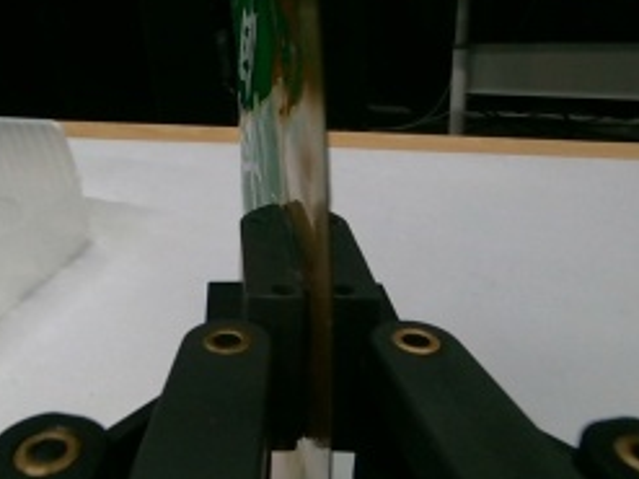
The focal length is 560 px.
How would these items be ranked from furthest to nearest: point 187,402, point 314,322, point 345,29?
point 345,29, point 314,322, point 187,402

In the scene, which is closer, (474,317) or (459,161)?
(474,317)

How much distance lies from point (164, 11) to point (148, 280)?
1322 mm

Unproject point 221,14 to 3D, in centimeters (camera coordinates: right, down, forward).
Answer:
(-30.6, -69.9, 170.6)

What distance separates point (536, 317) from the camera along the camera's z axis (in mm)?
317

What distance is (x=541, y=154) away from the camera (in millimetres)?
476

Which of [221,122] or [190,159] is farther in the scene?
[221,122]

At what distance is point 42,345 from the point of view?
32.3 cm

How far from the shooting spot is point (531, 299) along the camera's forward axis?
329mm

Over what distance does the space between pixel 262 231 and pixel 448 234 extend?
0.298 metres

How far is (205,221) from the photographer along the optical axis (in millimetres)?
431

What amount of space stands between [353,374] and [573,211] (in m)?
0.356

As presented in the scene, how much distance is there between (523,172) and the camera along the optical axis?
1.471ft

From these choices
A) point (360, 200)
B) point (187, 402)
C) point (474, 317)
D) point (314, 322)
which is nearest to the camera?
point (187, 402)

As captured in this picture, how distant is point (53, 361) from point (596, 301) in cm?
30.4

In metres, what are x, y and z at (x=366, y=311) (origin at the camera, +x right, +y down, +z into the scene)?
(0.006, 0.010, 0.081)

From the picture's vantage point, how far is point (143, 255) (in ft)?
1.305

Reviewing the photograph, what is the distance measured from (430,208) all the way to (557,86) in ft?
4.607

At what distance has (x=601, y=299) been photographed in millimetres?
324

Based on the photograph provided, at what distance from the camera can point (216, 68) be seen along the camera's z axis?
1.748 metres

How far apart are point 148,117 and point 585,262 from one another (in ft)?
4.685

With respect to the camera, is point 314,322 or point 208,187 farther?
point 208,187

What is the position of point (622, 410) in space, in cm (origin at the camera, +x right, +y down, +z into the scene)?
(12.9, 7.4, 26.5)
